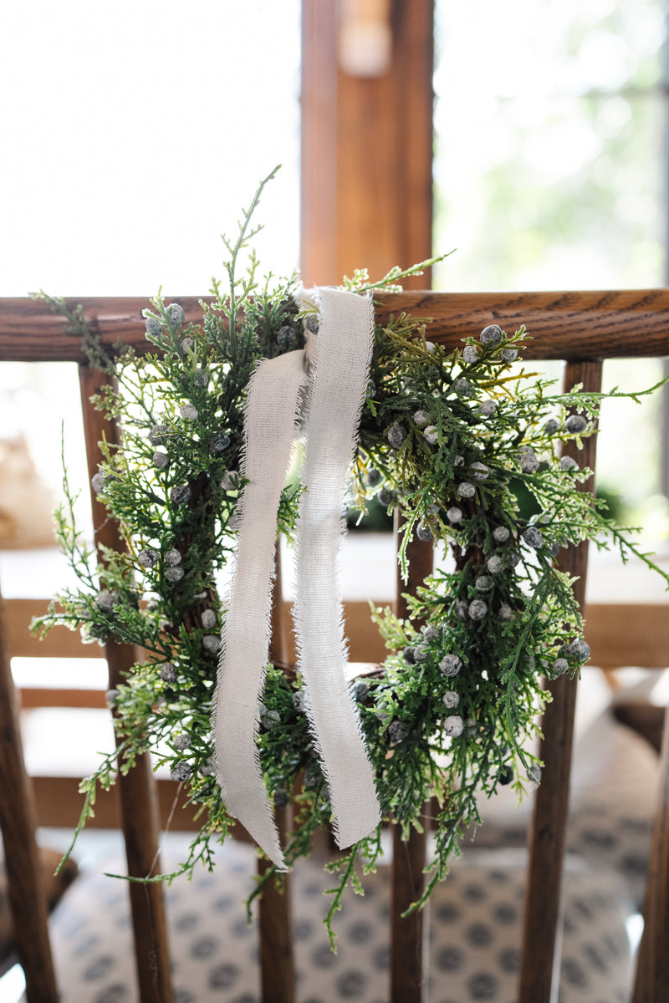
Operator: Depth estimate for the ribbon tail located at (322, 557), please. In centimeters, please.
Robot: around 49cm
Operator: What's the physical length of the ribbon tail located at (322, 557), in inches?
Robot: around 10in
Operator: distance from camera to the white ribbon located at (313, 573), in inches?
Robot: around 19in
